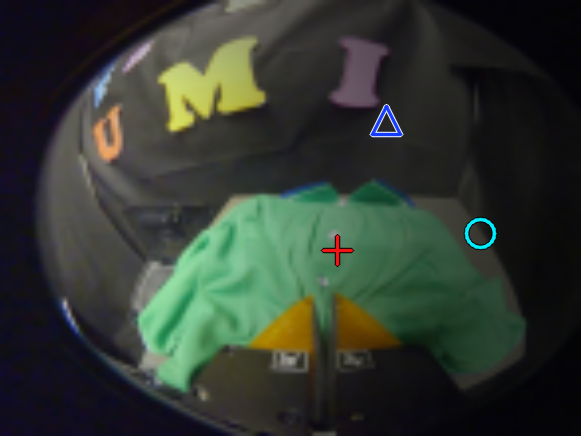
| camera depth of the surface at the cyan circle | 6.8 inches |
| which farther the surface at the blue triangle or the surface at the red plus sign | the surface at the blue triangle |
